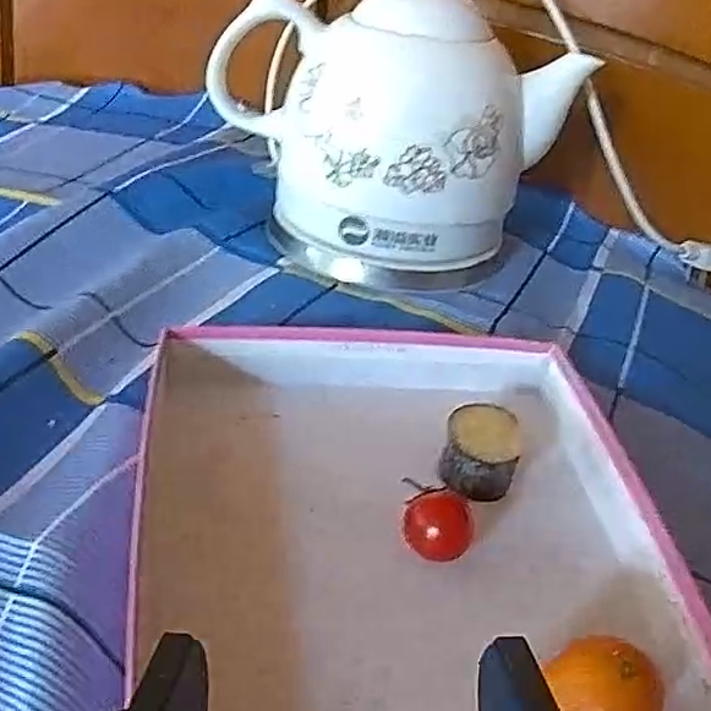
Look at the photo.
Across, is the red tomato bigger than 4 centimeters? no
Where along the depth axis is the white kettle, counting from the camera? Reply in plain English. Depth: 38 centimeters.
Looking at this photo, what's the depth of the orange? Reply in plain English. The camera is 20 centimeters from the orange.
